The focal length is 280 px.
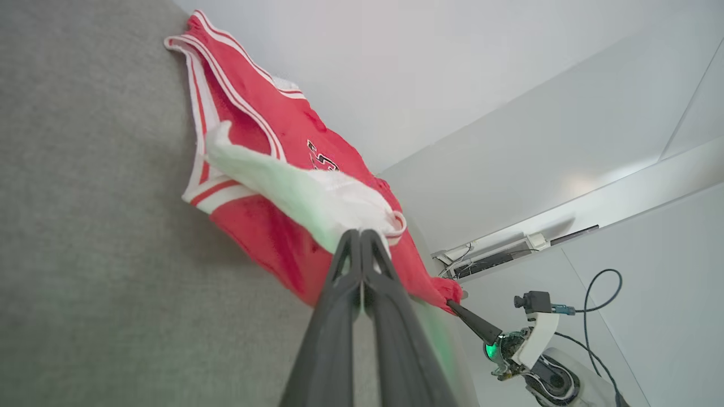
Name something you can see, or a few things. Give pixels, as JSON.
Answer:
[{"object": "pale wall", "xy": [452, 85]}]

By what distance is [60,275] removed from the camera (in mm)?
109

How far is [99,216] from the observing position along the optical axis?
0.131 meters

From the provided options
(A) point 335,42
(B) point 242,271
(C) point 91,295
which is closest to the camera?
(C) point 91,295

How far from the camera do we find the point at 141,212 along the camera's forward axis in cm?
14.9

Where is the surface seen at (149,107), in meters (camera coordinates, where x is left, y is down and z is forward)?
(0.145, -0.061, 0.186)

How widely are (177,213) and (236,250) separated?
0.145 ft

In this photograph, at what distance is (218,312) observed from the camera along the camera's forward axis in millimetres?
161

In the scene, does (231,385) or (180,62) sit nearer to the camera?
(231,385)

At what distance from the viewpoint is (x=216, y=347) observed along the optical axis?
151 millimetres

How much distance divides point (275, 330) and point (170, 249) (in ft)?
0.282

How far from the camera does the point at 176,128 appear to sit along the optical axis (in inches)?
7.78

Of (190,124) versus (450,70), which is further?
(450,70)

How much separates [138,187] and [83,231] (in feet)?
0.123

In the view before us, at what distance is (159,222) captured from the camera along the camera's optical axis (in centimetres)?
15.5

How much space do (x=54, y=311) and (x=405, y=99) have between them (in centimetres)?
59.9

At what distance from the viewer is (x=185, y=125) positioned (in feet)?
0.675

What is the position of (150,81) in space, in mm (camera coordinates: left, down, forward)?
(153, -84, 198)
